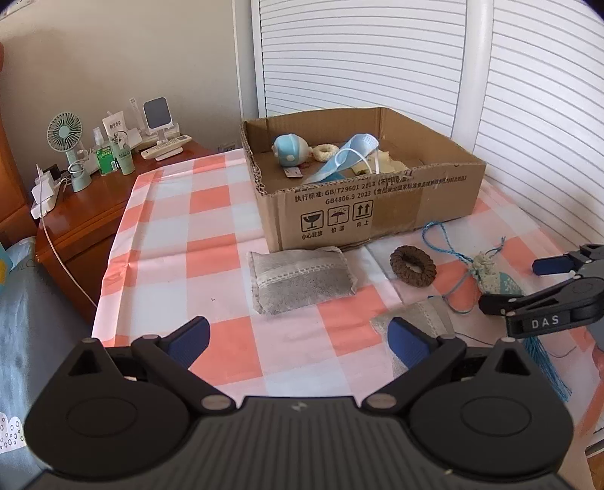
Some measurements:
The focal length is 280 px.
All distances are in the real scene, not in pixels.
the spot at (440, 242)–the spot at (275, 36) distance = 84 centimetres
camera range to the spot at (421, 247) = 28 centimetres
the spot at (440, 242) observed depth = 28 centimetres
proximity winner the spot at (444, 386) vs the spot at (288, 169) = the spot at (444, 386)
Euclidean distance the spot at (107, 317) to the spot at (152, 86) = 82 centimetres
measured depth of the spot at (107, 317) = 22 centimetres
